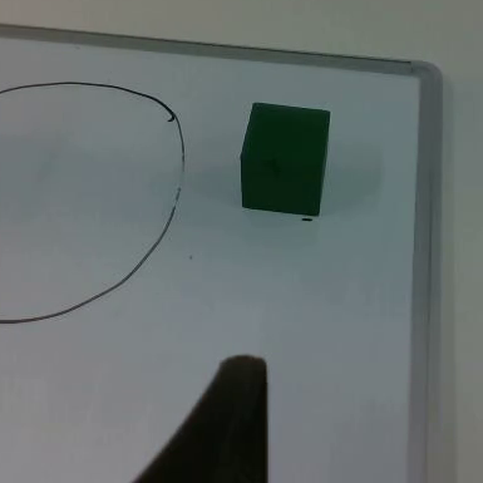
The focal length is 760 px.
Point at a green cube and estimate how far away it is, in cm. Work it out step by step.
Pixel: (284, 157)
Edge pixels: (277, 211), (289, 105)
Size in the image = √((289 - 277)² + (211 - 105)²) = 107 px
True size ≈ 6.6 cm
Distance = focal length · true size / size in the image = 760 · 6.6 / 107 = 46.9 cm
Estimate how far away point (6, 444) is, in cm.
38.2
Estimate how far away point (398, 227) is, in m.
0.47
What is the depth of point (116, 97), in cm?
55.4
